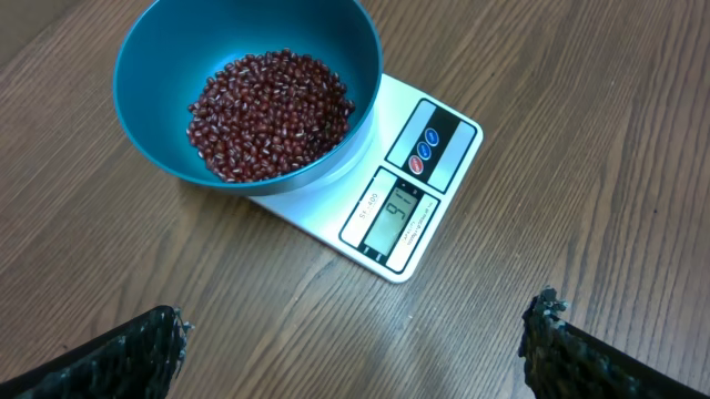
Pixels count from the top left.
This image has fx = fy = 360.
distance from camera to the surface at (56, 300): 28 cm
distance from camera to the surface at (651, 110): 32 cm
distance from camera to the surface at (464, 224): 29 cm
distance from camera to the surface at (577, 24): 35 cm
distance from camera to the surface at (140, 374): 8 cm
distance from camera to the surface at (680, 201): 30 cm
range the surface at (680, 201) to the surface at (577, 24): 19 cm
